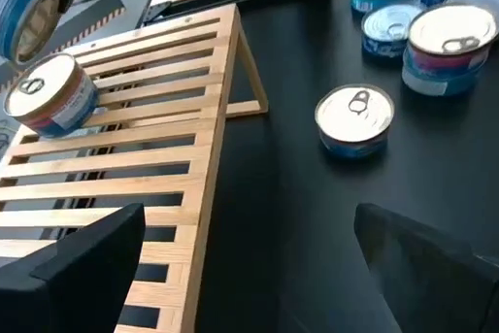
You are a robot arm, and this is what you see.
> What left-right shift would put the TCP in line with the blue-labelled can at (354, 111)? Measure in cm. Number only. Use signs: + is right.
14.5
> How far laterally do the gripper fingers have to travel to be aligned with the silver-lidded can at (3, 14)? Measure in cm. Number only. Positive means right.
-17.3
> Is it an upward or downward move in the gripper's image to point at the silver-lidded can at (3, 14)?
up
> Tell me how much farther the gripper must advance to line up with the silver-lidded can at (3, 14). Measure in cm. Number only.
15.5
> how far is the blue-labelled can at (354, 111) in front of gripper along the direction its pointing
Measure in cm. Number only.
27.4
